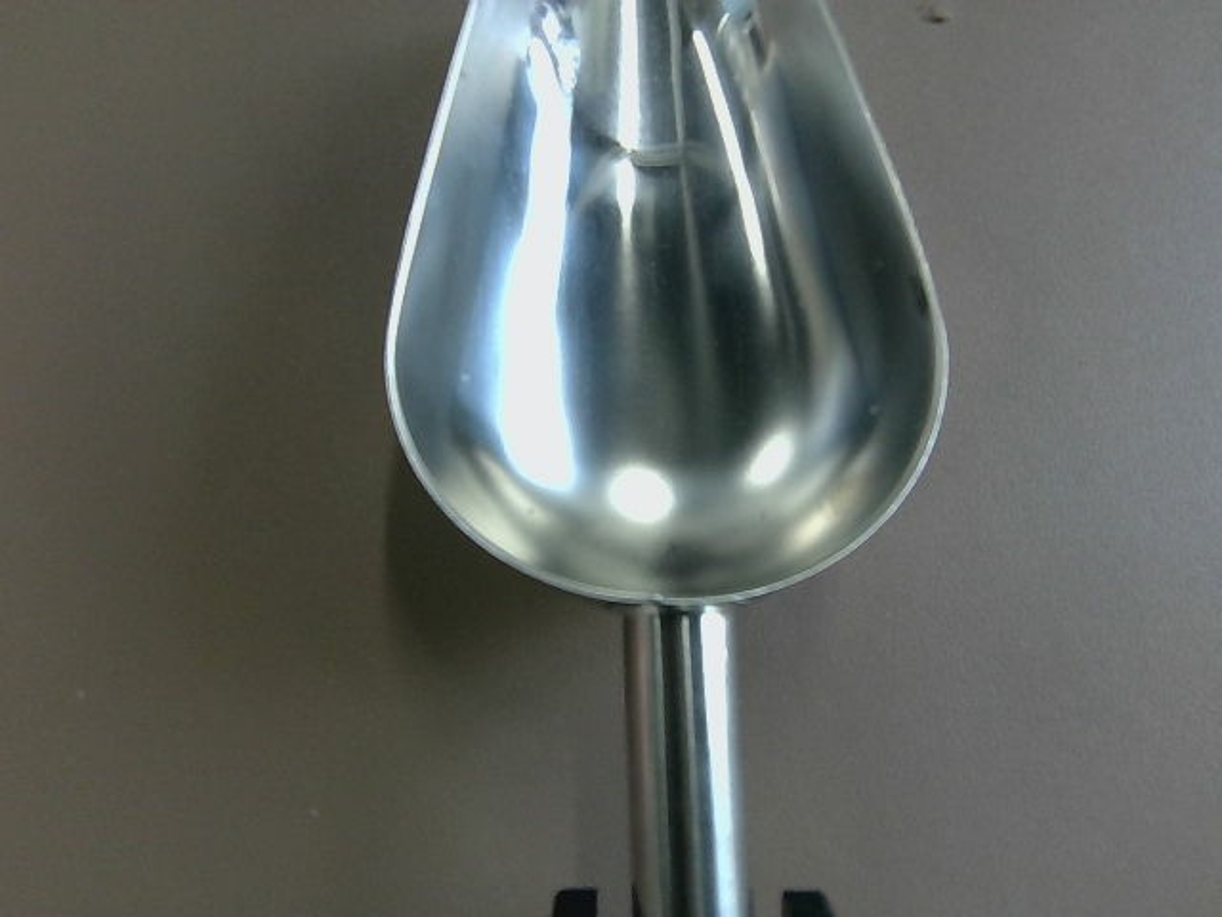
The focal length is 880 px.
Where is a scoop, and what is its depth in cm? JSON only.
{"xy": [669, 339], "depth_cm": 17.1}
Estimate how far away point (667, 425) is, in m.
0.168
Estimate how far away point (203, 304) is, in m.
0.199
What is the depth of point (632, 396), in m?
0.171
